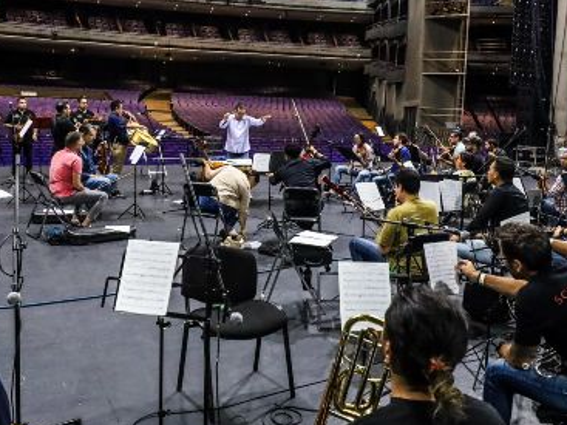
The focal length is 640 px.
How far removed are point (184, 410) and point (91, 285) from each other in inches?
108

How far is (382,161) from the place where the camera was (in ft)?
48.9

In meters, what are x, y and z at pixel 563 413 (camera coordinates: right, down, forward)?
(1.21, 0.87, 2.78)

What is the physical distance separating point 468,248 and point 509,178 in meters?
0.69

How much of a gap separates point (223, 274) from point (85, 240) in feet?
14.8

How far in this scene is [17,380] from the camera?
307cm

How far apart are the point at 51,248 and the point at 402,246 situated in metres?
4.47

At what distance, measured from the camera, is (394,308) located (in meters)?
1.67

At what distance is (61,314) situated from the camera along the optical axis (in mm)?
5225

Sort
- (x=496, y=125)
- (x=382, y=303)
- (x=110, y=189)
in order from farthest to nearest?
(x=496, y=125), (x=110, y=189), (x=382, y=303)

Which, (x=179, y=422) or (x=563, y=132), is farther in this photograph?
(x=563, y=132)

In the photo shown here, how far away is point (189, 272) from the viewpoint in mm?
3670

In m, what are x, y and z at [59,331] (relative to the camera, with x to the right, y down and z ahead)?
(-1.68, 0.89, 4.85)

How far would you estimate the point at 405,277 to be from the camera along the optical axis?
4805 mm

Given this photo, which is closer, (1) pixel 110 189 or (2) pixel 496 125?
(1) pixel 110 189

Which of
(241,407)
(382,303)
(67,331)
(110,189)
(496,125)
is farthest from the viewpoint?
(496,125)

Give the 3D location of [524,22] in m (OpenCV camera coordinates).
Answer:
(6.48, -5.11, 17.04)

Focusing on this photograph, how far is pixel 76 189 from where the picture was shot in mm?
7829

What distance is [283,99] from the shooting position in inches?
977

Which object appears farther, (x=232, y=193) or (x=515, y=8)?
(x=515, y=8)

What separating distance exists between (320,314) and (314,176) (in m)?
2.77

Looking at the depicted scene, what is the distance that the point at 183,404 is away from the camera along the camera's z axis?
3.82m

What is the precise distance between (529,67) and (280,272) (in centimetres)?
1301
